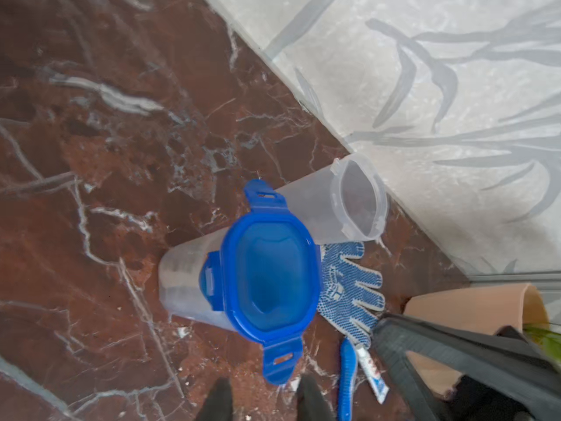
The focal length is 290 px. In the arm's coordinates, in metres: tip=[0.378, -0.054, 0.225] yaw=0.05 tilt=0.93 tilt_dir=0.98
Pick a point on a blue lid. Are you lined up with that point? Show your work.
Blue lid: pixel (267, 261)
Spot straight below the gripper: (109, 334)
Offset right in the image ≈ 0.061 m
Offset up in the image ≈ 0.050 m
Image right, in the arm's axes = (cos(yaw), sin(yaw)) = (cos(0.05), sin(0.05)) = (0.999, 0.050)
Image up, in the arm's axes = (-sin(yaw), cos(yaw)) = (-0.050, 0.999)
Move = offset right × image right + offset up × image up = 0.061 × (0.999, 0.050) + 0.050 × (-0.050, 0.999) = (0.058, 0.053) m
Target = tip + move = (0.378, -0.054) + (0.058, 0.053) = (0.436, -0.001) m
Distance to move = √(0.058² + 0.053²) = 0.079 m
Lined up (within 0.02 m)? 0.079 ≥ 0.02, so no
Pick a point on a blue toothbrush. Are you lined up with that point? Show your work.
Blue toothbrush: pixel (348, 354)
Spot straight below the gripper: (109, 334)
Offset right in the image ≈ 0.320 m
Offset up in the image ≈ -0.047 m
Image right, in the arm's axes = (cos(yaw), sin(yaw)) = (cos(0.05), sin(0.05)) = (0.999, 0.050)
Image up, in the arm's axes = (-sin(yaw), cos(yaw)) = (-0.050, 0.999)
Move = offset right × image right + offset up × image up = 0.320 × (0.999, 0.050) + (-0.047) × (-0.050, 0.999) = (0.322, -0.031) m
Target = tip + move = (0.378, -0.054) + (0.322, -0.031) = (0.700, -0.085) m
Distance to move = √(0.322² + (-0.031)²) = 0.323 m
Lined up (within 0.02 m)? 0.323 ≥ 0.02, so no
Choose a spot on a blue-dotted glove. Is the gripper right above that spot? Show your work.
Blue-dotted glove: pixel (348, 296)
Spot straight below the gripper: (109, 334)
Offset right in the image ≈ 0.335 m
Offset up in the image ≈ 0.031 m
Image right, in the arm's axes = (cos(yaw), sin(yaw)) = (cos(0.05), sin(0.05)) = (0.999, 0.050)
Image up, in the arm's axes = (-sin(yaw), cos(yaw)) = (-0.050, 0.999)
Move = offset right × image right + offset up × image up = 0.335 × (0.999, 0.050) + 0.031 × (-0.050, 0.999) = (0.333, 0.048) m
Target = tip + move = (0.378, -0.054) + (0.333, 0.048) = (0.711, -0.006) m
Distance to move = √(0.333² + 0.048²) = 0.336 m
Lined up (within 0.02 m)? 0.336 ≥ 0.02, so no
